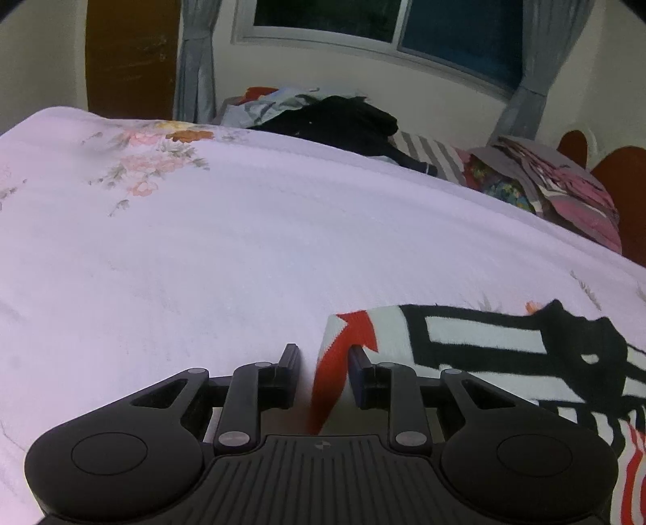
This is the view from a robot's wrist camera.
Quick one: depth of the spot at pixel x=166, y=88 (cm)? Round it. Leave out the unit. 135
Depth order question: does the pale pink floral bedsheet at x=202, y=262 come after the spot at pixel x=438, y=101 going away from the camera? No.
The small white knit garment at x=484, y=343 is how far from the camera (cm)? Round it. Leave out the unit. 17
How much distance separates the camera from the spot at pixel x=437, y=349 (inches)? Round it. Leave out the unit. 6
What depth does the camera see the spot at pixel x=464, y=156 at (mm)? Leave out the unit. 1323
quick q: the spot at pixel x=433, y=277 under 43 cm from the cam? Yes.
